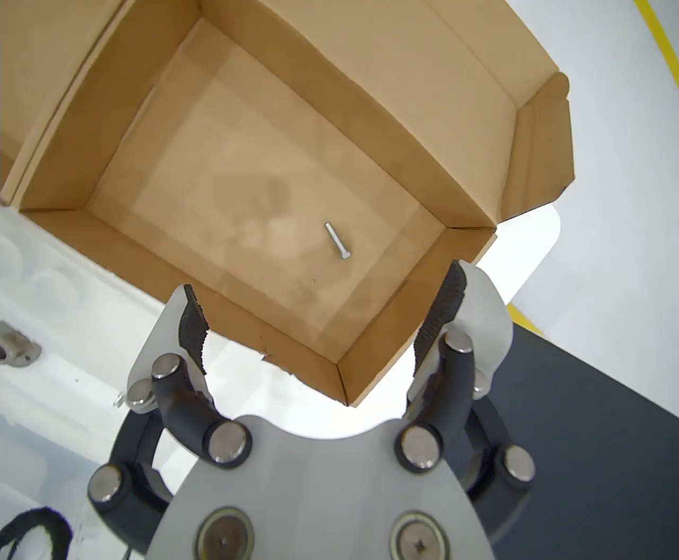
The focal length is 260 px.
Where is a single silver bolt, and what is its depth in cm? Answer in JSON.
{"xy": [337, 239], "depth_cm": 25.7}
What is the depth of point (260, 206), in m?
0.25
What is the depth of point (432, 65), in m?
0.22
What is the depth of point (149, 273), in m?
0.22
